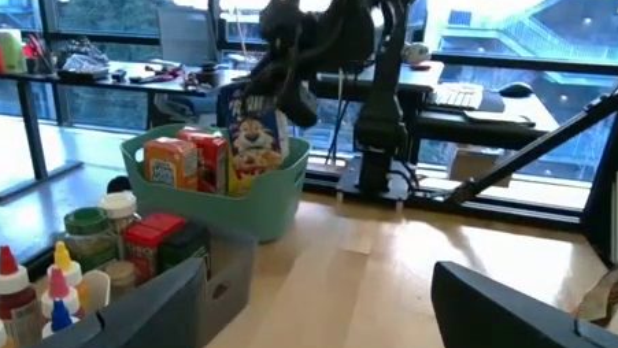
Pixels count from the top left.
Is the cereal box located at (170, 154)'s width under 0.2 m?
Yes.
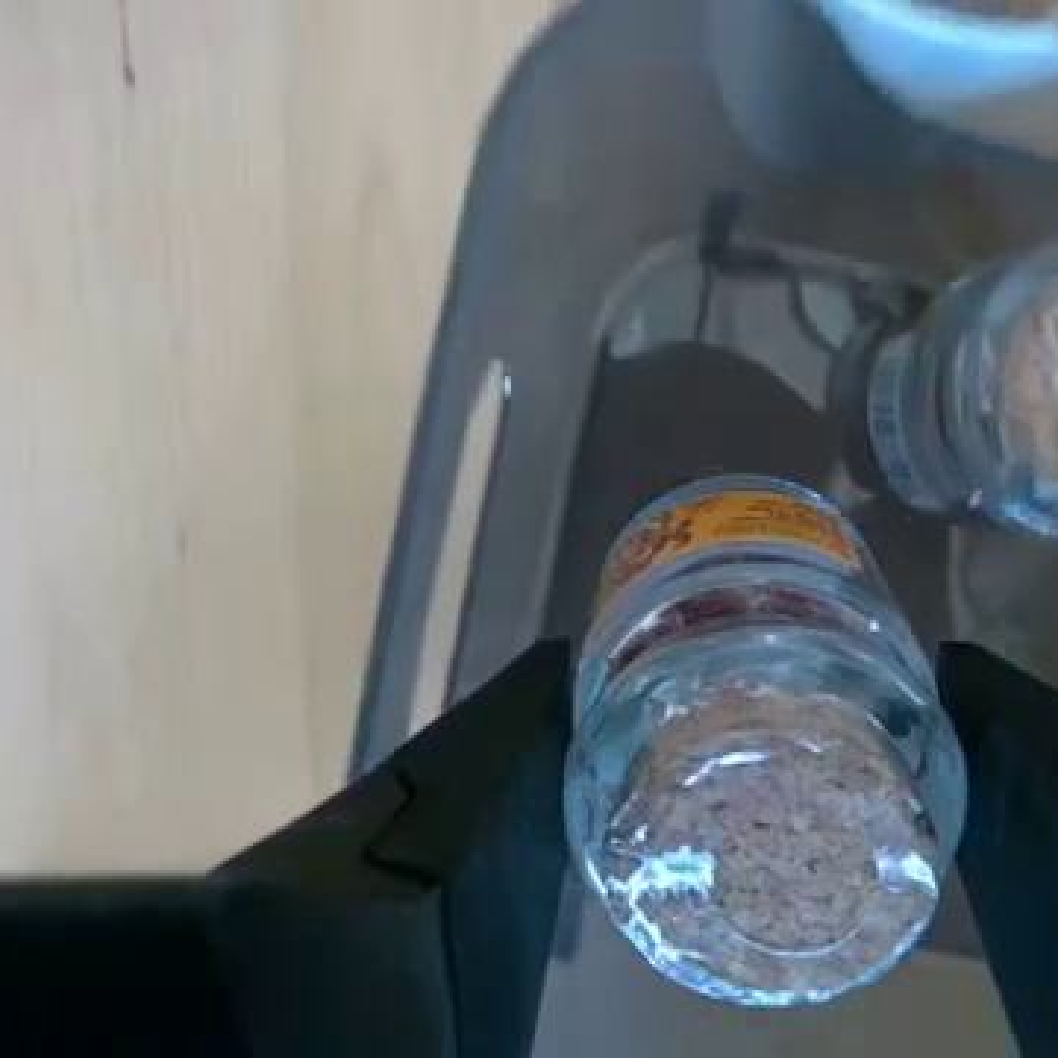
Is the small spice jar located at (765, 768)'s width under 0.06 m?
Yes.
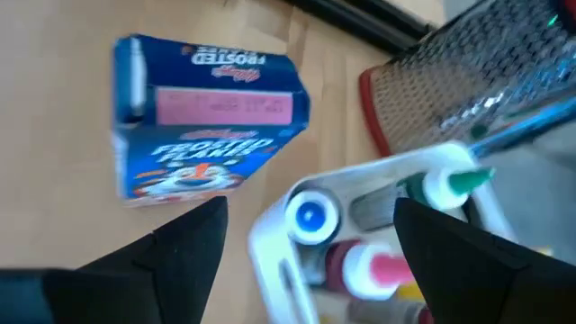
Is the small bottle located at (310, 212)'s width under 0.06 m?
Yes.
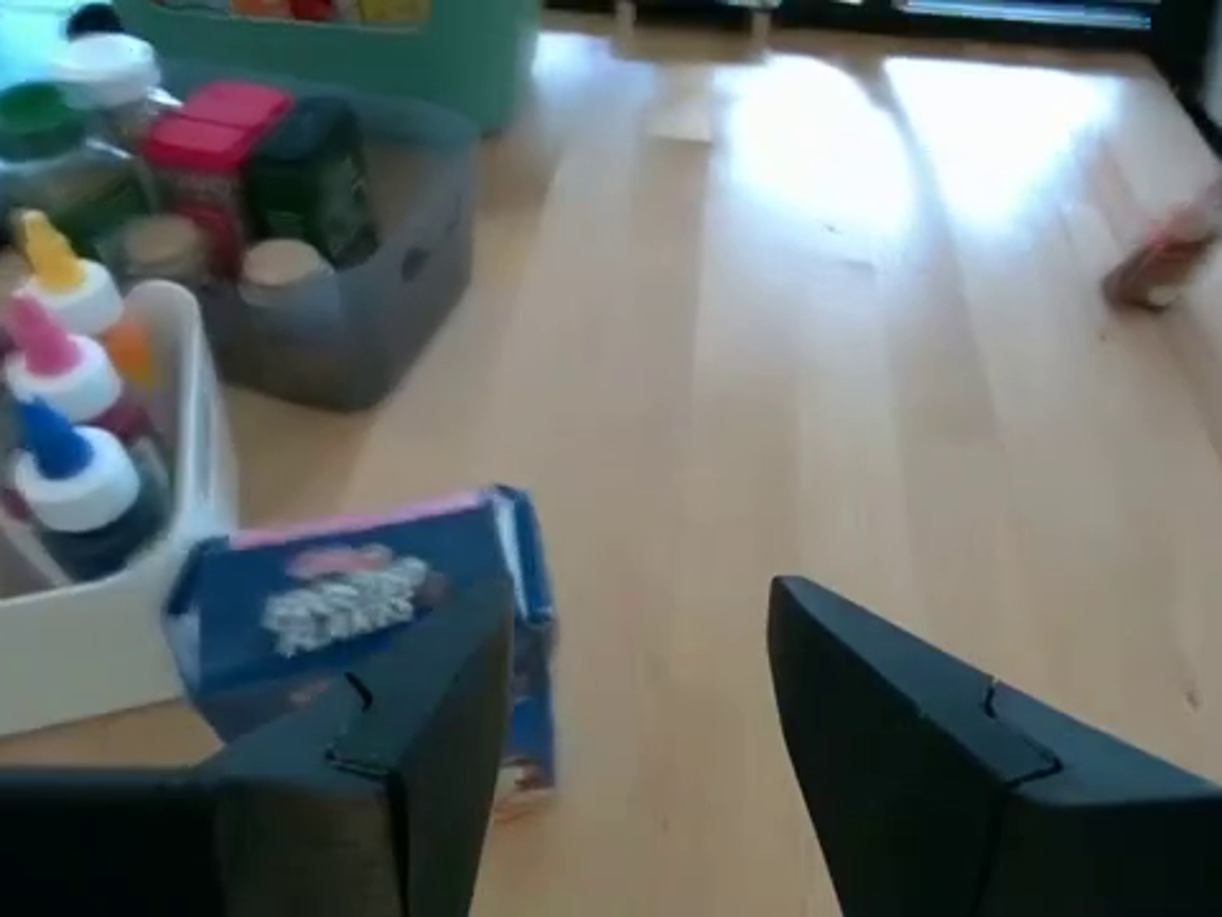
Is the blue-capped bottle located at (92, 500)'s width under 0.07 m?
Yes.
